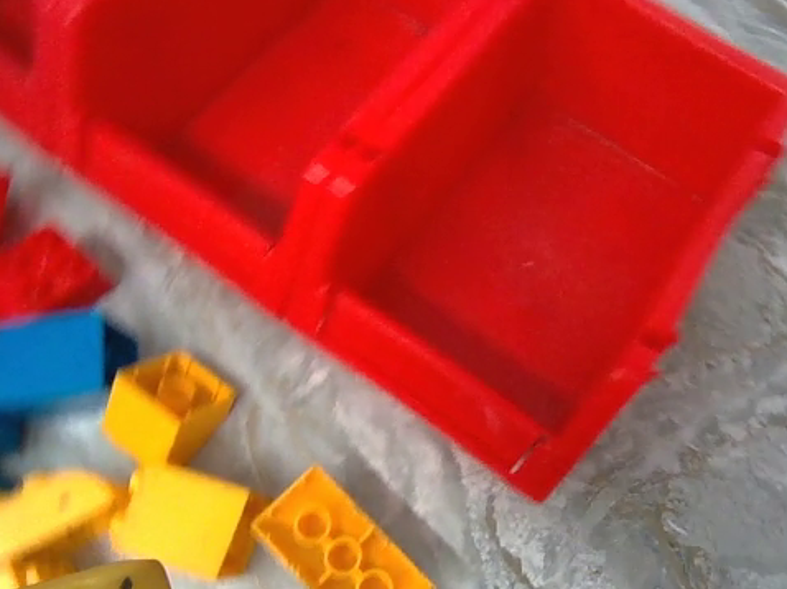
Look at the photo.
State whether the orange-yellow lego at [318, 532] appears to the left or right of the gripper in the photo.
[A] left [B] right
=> [A] left
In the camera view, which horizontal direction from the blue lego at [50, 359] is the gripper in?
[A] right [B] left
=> [A] right
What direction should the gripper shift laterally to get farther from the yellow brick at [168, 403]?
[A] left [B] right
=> [B] right
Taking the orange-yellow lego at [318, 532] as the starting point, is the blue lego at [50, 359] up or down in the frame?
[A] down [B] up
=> [B] up
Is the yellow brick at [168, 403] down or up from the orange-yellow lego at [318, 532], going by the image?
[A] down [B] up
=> [B] up
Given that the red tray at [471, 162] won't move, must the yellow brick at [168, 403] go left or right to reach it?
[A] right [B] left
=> [A] right
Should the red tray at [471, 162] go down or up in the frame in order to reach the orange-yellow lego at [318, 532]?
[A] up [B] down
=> [B] down
